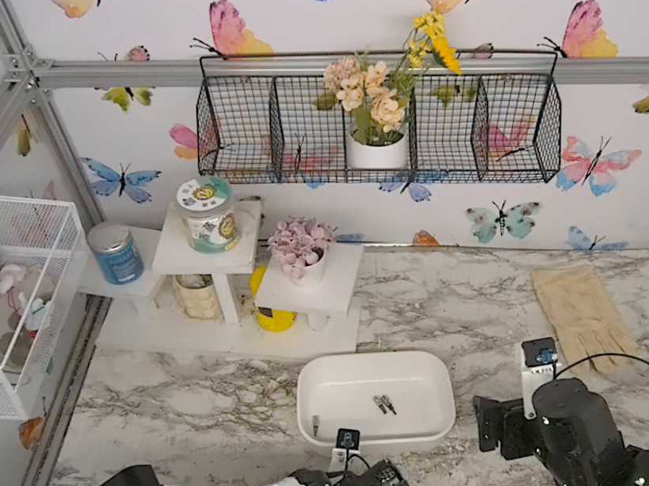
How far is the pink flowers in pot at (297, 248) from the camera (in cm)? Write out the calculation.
Edge pixels: (269, 238), (325, 257)
True size ≈ 8.8 cm
Size in the image = √((325 - 269)² + (257 - 238)²) = 59 px
Focal length ≈ 600 px
Depth = focal length × true size / size in the image = 600 × 8.8 / 59 = 89.5 cm
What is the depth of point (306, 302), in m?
0.94
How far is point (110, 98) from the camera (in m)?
1.01
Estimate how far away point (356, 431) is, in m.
0.82
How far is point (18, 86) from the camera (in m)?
0.92
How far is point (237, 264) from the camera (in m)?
0.91
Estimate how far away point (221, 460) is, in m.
0.94
